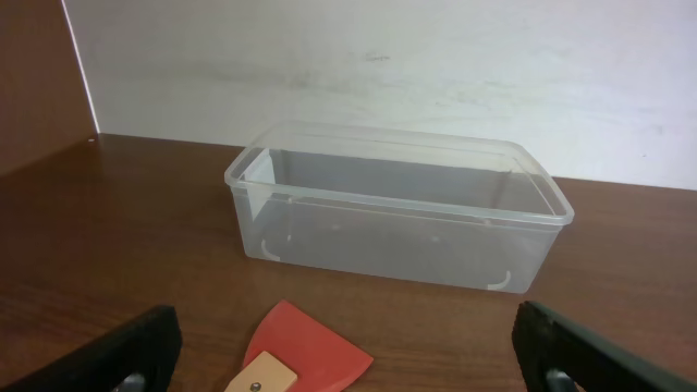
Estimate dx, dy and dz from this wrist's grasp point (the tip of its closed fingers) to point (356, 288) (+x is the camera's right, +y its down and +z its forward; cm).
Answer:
(0.8, 5.6, 25.3)

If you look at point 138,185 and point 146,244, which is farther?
point 138,185

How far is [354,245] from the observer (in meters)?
0.340

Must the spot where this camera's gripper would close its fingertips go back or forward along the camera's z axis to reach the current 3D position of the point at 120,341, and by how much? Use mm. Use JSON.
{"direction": "back", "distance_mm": 23}

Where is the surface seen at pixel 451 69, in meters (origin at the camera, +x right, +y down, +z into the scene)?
(0.159, -0.199, 0.550)

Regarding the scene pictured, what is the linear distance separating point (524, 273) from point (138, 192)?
1.613 feet

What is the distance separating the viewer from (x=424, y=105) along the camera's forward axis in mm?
582

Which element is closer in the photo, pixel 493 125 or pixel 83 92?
pixel 493 125

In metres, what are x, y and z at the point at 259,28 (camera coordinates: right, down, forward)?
(-0.143, -0.268, 0.561)

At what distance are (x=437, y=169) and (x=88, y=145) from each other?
0.608m

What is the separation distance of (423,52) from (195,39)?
37.3cm

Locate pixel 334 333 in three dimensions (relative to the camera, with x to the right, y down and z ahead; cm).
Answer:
(-1.2, 11.3, 29.2)

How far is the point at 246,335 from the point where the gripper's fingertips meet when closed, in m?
0.230

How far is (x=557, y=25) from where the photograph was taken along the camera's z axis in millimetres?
504

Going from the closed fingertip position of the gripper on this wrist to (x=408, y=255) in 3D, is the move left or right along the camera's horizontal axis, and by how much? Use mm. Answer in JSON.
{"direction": "right", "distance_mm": 58}

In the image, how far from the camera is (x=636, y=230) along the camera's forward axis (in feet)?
1.539

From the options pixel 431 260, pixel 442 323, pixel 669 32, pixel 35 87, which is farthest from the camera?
pixel 35 87

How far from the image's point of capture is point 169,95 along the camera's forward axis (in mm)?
632

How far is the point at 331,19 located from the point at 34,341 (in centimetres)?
51.8

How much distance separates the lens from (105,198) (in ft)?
1.546

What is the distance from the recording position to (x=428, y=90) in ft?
1.872

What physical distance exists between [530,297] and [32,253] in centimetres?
51.5

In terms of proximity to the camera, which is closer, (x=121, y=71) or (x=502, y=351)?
(x=502, y=351)

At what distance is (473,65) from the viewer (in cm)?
54.4

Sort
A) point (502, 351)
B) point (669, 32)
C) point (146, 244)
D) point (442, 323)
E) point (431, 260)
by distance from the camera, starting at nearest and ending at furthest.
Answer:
point (502, 351) < point (442, 323) < point (431, 260) < point (146, 244) < point (669, 32)

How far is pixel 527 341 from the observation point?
89 millimetres

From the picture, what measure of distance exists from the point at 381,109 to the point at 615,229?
378mm
